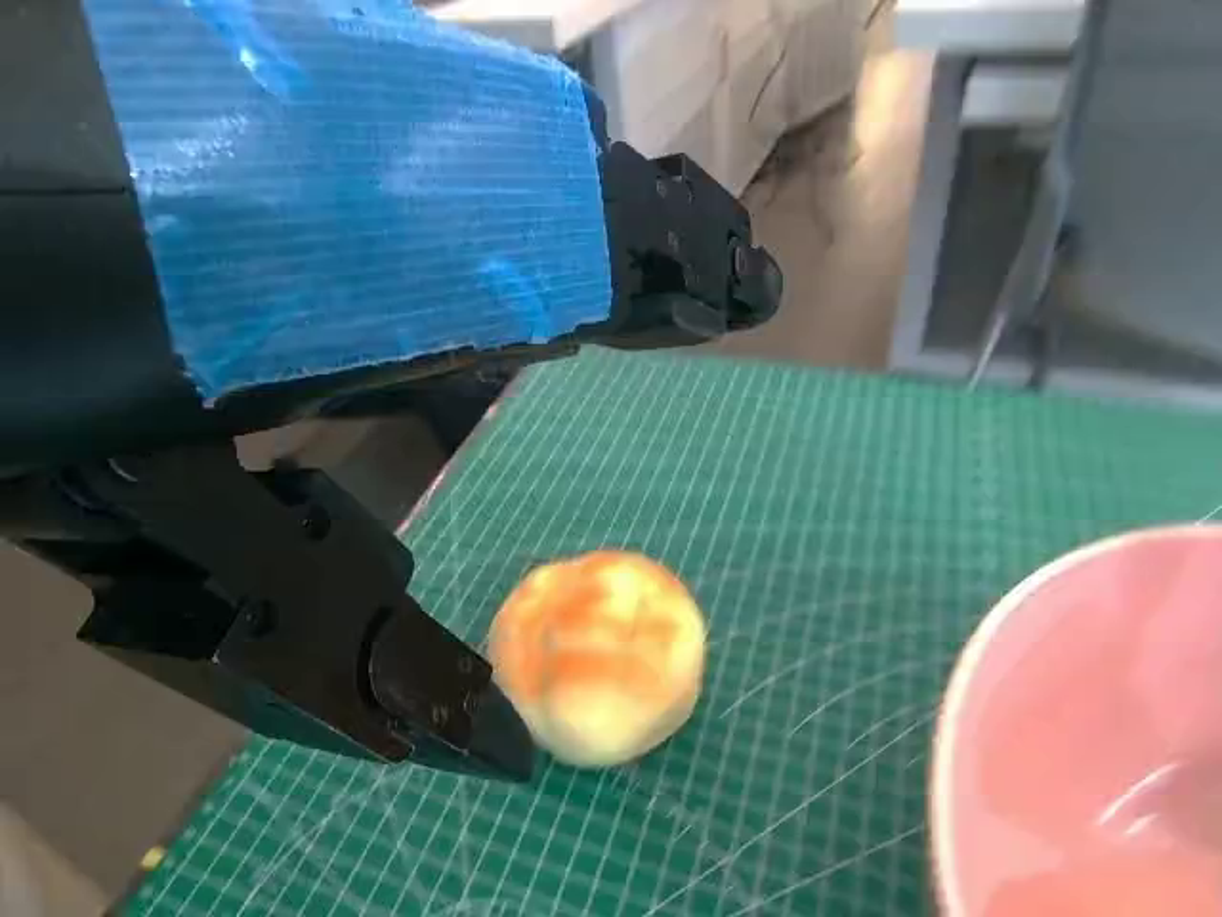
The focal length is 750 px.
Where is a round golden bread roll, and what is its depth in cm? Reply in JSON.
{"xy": [596, 656], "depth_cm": 24.6}
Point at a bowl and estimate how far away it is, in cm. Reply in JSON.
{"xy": [1091, 746], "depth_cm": 21.2}
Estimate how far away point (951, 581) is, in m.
0.310
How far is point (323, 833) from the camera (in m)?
0.254
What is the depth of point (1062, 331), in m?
1.000
